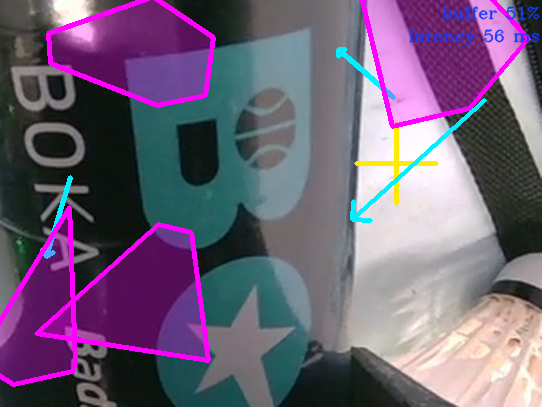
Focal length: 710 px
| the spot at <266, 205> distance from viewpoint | 9.4 centimeters |
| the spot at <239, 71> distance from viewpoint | 8.5 centimeters |
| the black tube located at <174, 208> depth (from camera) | 8.8 centimeters |
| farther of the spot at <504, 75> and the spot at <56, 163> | the spot at <504, 75> |
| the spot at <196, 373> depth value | 10.0 centimeters |
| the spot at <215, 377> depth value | 10.1 centimeters |
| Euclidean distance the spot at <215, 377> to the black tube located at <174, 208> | 2.8 centimeters |
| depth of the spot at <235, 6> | 8.2 centimeters |
